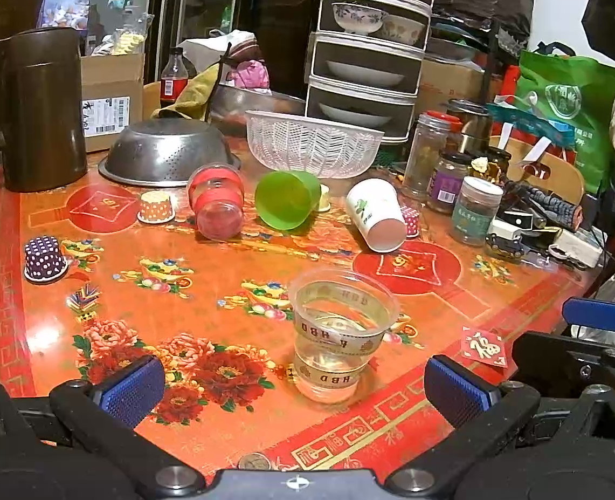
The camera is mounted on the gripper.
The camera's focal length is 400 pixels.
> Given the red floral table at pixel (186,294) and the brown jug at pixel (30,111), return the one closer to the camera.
The red floral table.
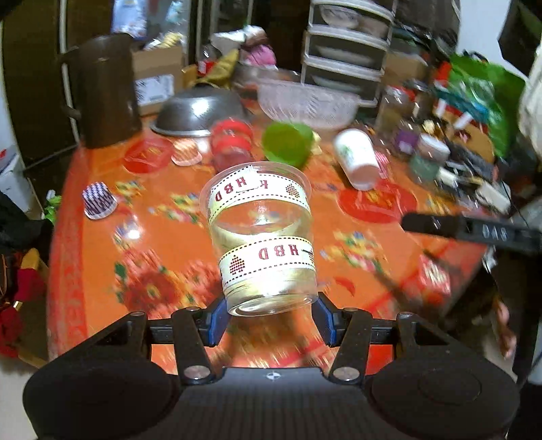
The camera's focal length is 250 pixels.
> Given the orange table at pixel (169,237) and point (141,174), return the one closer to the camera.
The orange table at pixel (169,237).
